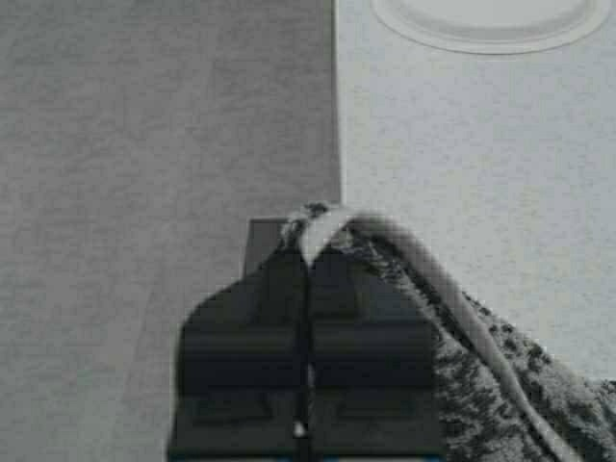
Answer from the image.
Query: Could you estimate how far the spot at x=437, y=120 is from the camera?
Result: Roughly 45 centimetres.
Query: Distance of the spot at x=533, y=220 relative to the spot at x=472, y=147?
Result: Roughly 8 centimetres.
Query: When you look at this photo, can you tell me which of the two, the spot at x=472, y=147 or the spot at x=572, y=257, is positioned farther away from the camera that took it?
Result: The spot at x=472, y=147.
